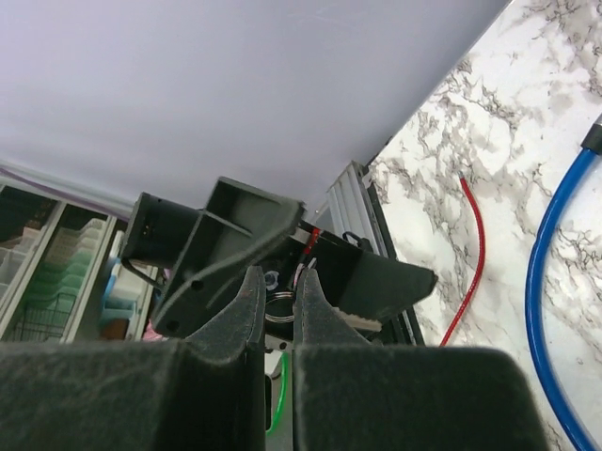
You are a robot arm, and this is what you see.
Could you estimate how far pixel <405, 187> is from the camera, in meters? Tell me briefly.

Seen from the camera, pixel <405, 187> lies at a depth of 0.579 m.

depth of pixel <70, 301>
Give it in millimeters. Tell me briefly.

Pixel <70, 301> sits 2034 mm from the camera.

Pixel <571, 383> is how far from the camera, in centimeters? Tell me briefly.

Along the camera's viewing axis, pixel <571, 383> is 30.9 cm out.

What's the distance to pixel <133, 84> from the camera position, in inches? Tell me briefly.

In camera coordinates, pixel <133, 84> has a depth of 23.2 in.

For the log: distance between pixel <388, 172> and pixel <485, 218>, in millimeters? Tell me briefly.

The straight-line distance between pixel <388, 172> and pixel <485, 218> is 227 mm.

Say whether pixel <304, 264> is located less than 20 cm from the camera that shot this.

no

